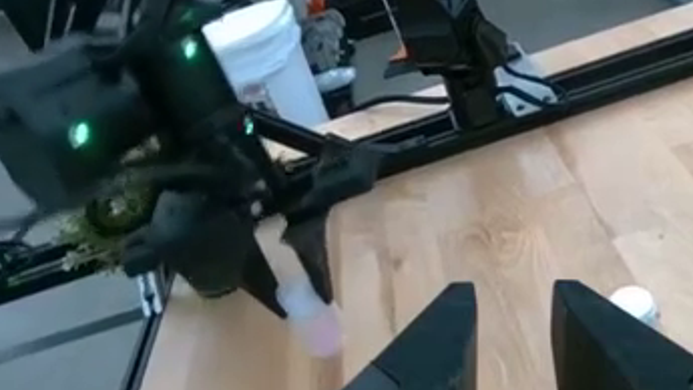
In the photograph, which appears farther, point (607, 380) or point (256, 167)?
point (256, 167)

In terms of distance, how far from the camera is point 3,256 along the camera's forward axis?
79.8 centimetres

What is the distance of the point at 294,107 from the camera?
8.301 feet

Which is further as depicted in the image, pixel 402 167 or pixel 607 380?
pixel 402 167

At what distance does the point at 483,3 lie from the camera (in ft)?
11.434

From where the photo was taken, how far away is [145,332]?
64.8cm

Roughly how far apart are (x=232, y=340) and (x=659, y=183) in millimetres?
400

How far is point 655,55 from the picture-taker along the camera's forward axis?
2.254 feet

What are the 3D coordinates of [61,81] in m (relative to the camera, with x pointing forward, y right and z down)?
(0.357, -0.143, -0.058)

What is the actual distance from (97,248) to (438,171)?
329 millimetres

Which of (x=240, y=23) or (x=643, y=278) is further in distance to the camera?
(x=240, y=23)

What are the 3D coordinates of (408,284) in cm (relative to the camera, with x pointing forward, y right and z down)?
(56.0, 5.5, 7.7)

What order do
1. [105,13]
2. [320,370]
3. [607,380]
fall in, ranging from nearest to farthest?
[607,380]
[105,13]
[320,370]

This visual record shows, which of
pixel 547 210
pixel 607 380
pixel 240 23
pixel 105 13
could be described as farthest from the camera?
pixel 240 23

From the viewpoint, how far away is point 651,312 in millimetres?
367

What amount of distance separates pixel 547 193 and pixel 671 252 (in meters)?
0.140

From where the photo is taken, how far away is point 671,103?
62.9 cm

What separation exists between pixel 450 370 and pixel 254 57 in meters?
2.376

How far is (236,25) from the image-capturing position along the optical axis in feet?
7.987

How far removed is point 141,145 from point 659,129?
1.552 ft

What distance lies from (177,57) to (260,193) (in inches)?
3.65

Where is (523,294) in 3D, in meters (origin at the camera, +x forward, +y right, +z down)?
(0.498, 0.139, 0.078)

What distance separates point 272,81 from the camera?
2.458 meters
